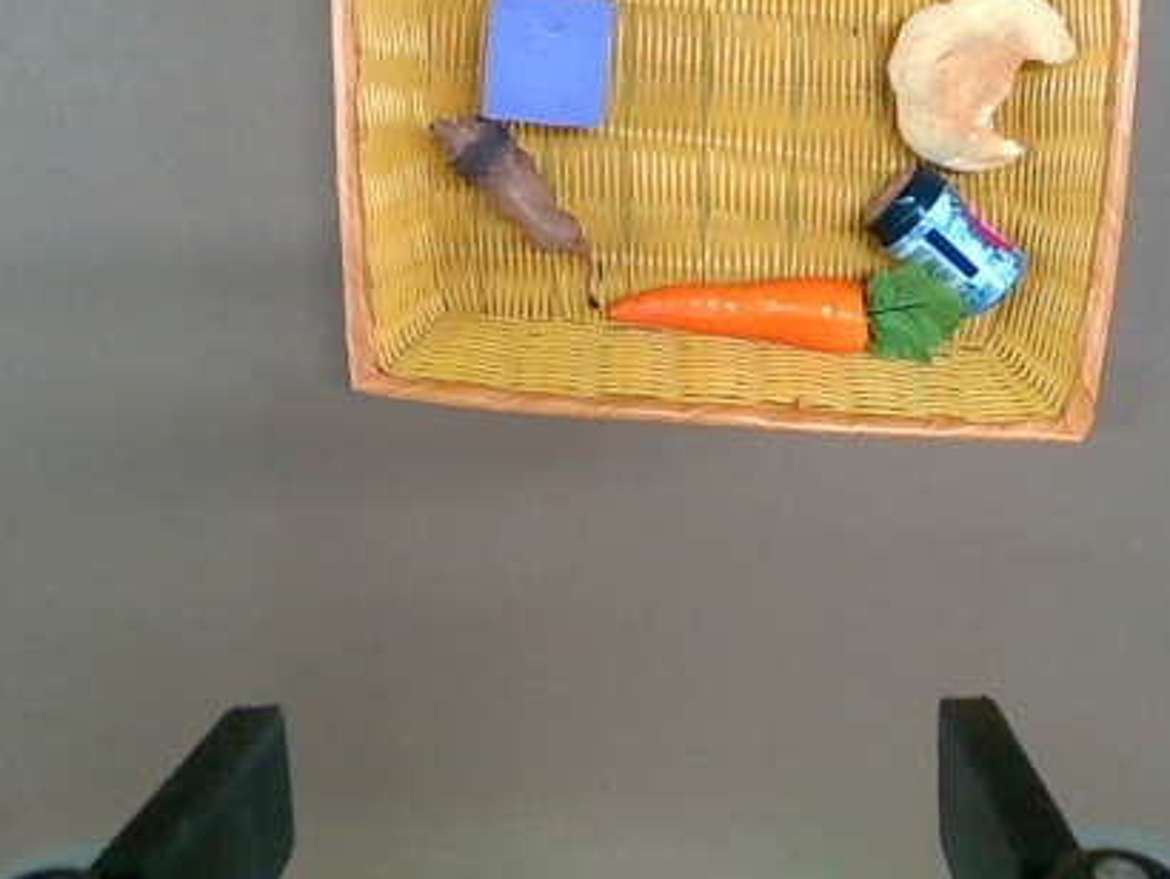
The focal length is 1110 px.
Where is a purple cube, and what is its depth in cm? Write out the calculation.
Pixel: (549, 38)
Edge pixels: (487, 52), (609, 64)
Size in pixels = √((609 − 487)² + (64 − 52)²) = 123 px
Actual size ≈ 6.0 cm
Depth = focal length × actual size / size in pixels = 1110 × 6.0 / 123 = 54.1 cm
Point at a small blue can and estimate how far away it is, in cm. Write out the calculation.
Pixel: (923, 224)
Edge pixels: (889, 188), (1000, 295)
Size in pixels = √((1000 − 889)² + (295 − 188)²) = 154 px
Actual size ≈ 8.1 cm
Depth = focal length × actual size / size in pixels = 1110 × 8.1 / 154 = 58.4 cm
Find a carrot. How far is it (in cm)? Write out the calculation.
Pixel: (809, 312)
Edge pixels: (609, 315), (866, 315)
Size in pixels = 866 − 609 = 257 px
Actual size ≈ 14.1 cm
Depth = focal length × actual size / size in pixels = 1110 × 14.1 / 257 = 60.9 cm
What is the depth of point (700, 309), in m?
0.611
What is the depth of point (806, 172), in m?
0.614
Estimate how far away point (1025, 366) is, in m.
0.612
